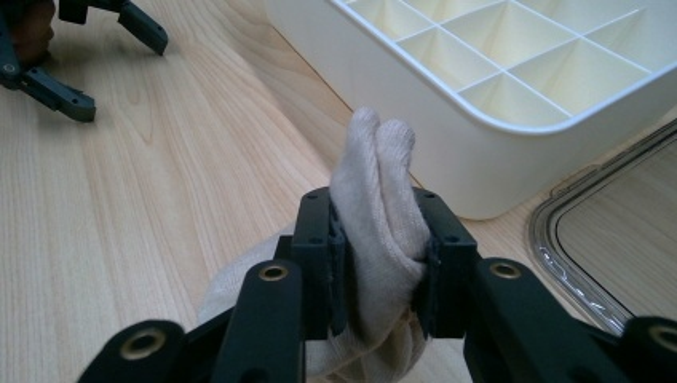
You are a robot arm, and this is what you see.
Now find how far the spot at pixel <259, 216> is from the pale cloth near <376, 216>. Give it in millimetres.
132 mm
In the actual world, the spot at pixel <45, 324> is how far from the spot at pixel <589, 270> (millimetres)?
270 mm
Camera distance of the pale cloth near <376, 216> (millimetres)?
81 mm
How far back from the lens is the spot at pixel <513, 193> (millimetres)?
170 mm
Does the spot at pixel <45, 324> or the spot at pixel <328, 366> sit farther from the camera?
the spot at pixel <45, 324>
What's the distance from my viewpoint to the spot at pixel <315, 43> (millimetres)?
246 mm
Please estimate how far the spot at pixel <475, 177> lies from the spot at pixel <513, 193>. Give it in millimetres.
26 mm
